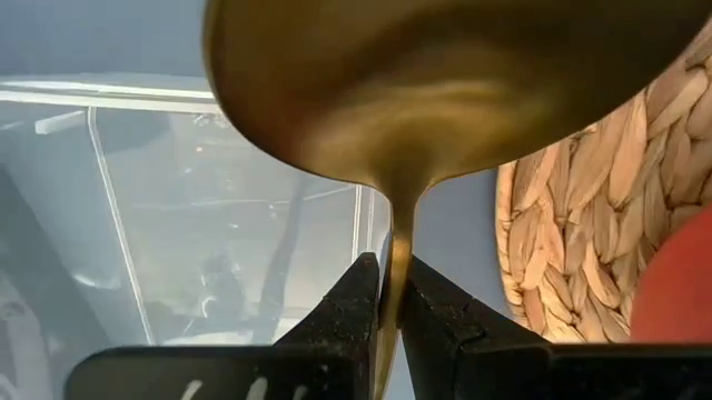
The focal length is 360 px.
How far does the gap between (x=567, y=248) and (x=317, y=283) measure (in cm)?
12.0

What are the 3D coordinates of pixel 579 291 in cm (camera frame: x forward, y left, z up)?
(16.8, -10.4, -4.2)

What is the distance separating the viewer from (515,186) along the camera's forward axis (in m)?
0.150

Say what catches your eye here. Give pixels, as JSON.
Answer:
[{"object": "spoon", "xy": [445, 89]}]

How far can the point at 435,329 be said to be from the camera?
6.8 centimetres

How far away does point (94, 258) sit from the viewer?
0.603 ft

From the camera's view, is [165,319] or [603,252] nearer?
[603,252]

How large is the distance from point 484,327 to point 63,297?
0.231m

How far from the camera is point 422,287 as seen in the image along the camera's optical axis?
0.078 metres

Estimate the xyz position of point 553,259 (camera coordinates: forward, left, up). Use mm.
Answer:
(162, -88, -25)

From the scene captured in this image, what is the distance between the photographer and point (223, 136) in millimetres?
153

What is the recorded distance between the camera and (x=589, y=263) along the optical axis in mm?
161

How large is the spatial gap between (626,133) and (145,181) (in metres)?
0.203

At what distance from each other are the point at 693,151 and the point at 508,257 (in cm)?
7.8

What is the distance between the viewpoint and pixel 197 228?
0.174 metres

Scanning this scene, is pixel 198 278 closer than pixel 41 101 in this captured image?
No

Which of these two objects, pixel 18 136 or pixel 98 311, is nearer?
pixel 18 136

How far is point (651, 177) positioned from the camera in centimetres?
14.1
